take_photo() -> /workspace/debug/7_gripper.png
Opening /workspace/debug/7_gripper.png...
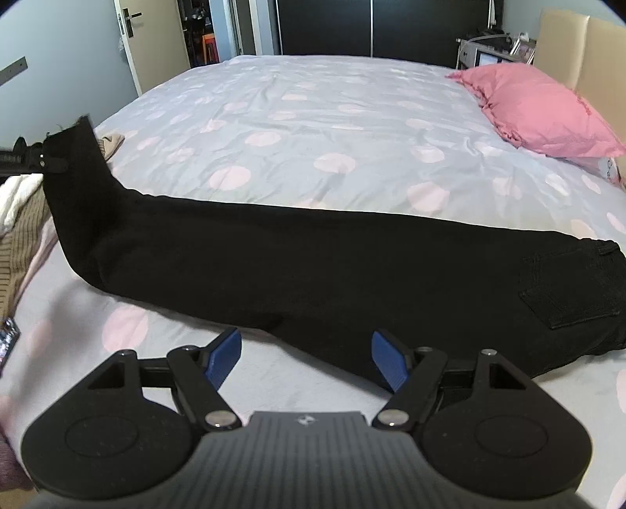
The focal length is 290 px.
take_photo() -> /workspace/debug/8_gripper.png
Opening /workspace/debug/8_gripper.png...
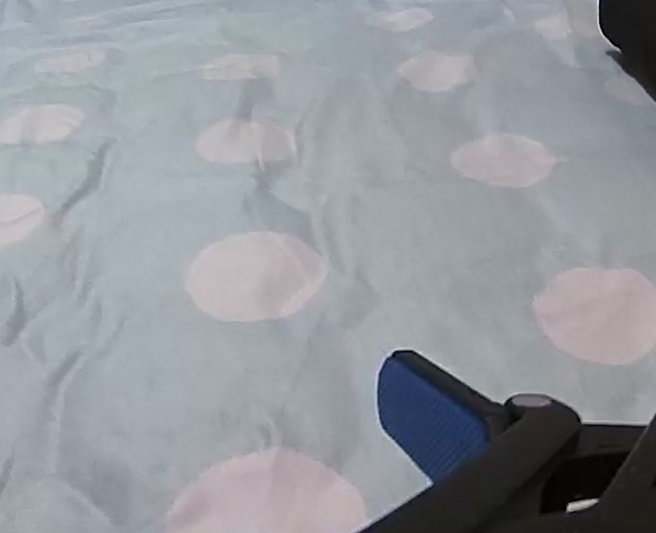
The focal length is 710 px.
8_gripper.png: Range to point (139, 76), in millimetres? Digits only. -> 595
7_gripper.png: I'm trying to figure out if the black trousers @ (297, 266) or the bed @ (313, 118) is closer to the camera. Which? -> black trousers
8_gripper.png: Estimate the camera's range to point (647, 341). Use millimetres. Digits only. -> 311
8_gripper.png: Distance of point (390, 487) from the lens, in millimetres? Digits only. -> 259
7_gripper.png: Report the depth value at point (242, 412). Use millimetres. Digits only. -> 237
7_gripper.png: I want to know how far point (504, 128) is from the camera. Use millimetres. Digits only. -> 576
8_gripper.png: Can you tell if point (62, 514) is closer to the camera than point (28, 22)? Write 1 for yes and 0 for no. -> 1
